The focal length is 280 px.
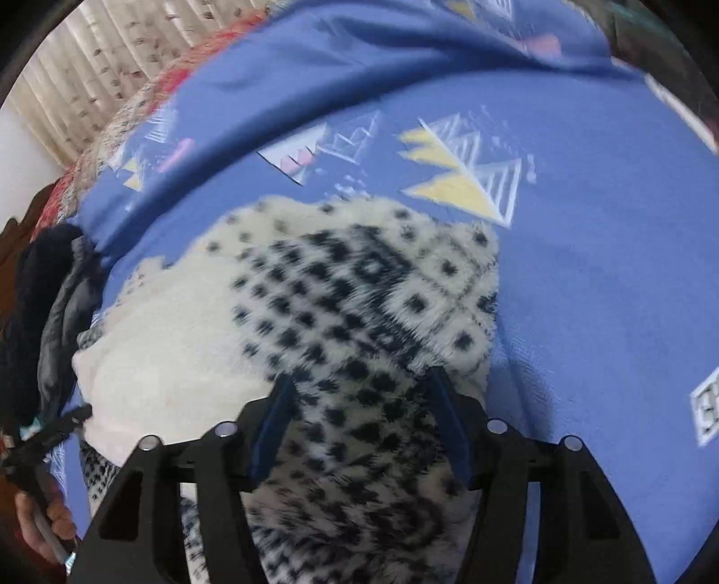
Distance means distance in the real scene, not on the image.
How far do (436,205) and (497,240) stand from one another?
4.7cm

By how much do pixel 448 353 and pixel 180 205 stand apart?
0.370 meters

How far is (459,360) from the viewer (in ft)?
0.376

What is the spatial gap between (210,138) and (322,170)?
193 mm

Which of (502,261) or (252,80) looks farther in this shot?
(252,80)

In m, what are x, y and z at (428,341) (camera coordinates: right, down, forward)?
(0.030, 0.016, 0.119)

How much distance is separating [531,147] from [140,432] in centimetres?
33.8

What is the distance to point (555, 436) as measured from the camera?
0.090 meters

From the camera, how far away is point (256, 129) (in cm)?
26.5

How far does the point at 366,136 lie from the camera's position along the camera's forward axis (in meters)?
0.223

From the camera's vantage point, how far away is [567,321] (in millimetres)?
109

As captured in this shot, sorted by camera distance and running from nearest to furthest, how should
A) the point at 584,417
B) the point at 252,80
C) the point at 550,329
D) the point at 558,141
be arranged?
the point at 584,417
the point at 550,329
the point at 558,141
the point at 252,80

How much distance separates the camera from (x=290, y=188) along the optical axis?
22.4 centimetres

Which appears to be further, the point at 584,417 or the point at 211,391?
the point at 211,391

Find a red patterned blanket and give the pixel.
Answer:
[148,103]

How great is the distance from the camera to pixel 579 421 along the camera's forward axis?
88 millimetres

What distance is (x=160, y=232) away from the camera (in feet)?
0.975

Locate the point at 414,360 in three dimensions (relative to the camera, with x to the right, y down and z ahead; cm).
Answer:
(2.3, 2.4, 11.7)
